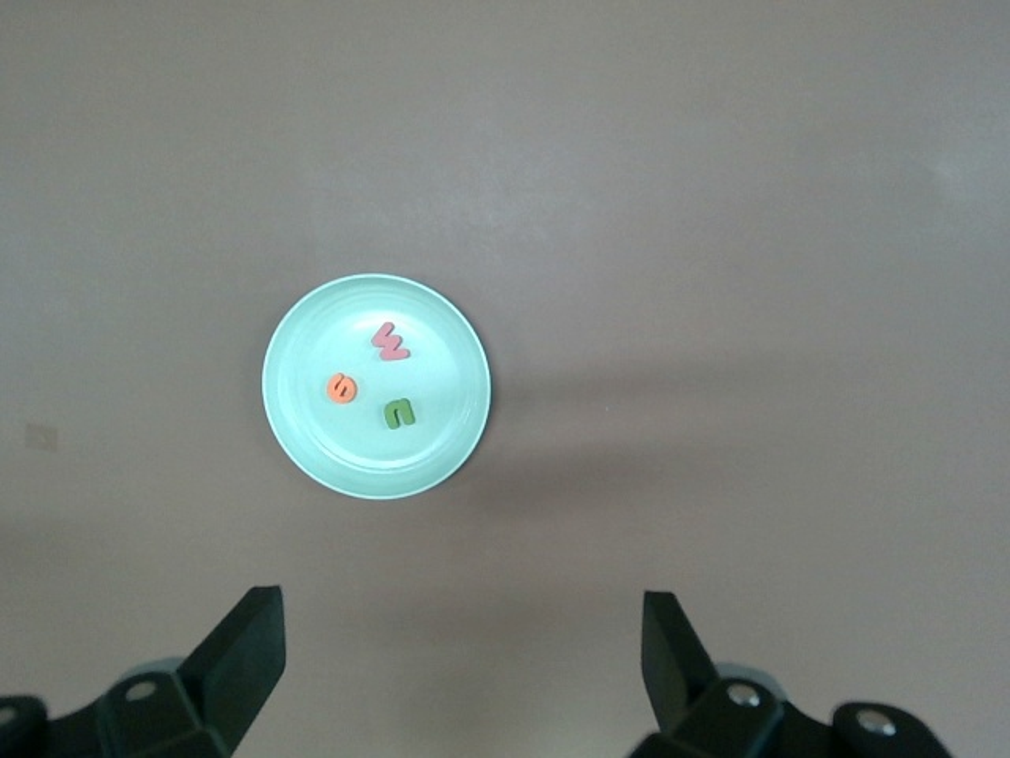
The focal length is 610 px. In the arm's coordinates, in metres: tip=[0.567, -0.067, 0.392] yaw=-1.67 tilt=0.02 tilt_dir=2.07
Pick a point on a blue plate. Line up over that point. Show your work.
Blue plate: at (376, 375)
Where the gripper would land: (500, 392)
Gap right in the picture ≈ -0.111 m
Gap up in the picture ≈ 0.017 m
Picture right, in the arm's axes = (cos(yaw), sin(yaw)) = (cos(-1.67), sin(-1.67)) = (-0.099, -0.995)
Picture up, in the arm's axes = (-sin(yaw), cos(yaw)) = (0.995, -0.099)
Move = gap right * picture right + gap up * picture up = -0.111 * (-0.099, -0.995) + 0.017 * (0.995, -0.099) = (0.028, 0.109) m
New position = tip + move = (0.567, -0.067) + (0.028, 0.109) = (0.595, 0.042) m
Length of the move = sqrt(0.028^2 + 0.109^2) = 0.113 m
Lined up before moving (within 0.02 m)? 0.113 >= 0.02, so no
